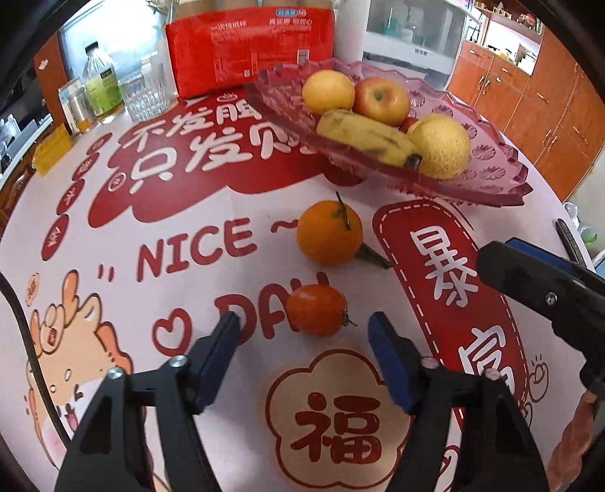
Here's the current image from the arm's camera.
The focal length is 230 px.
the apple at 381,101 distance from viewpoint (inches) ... 7.4
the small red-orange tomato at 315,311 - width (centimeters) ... 3.1
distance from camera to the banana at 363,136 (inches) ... 4.6
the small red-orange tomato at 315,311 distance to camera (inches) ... 4.4
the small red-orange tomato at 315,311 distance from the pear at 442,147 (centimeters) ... 16.4
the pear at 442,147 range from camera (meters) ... 0.150
